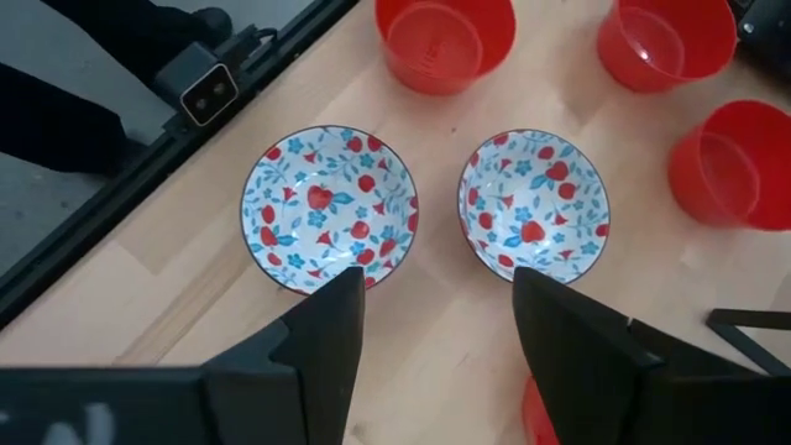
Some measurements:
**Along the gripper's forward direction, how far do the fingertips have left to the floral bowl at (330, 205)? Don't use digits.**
Twenty-one centimetres.

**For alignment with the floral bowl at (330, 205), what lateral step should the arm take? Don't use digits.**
Six centimetres to the left.

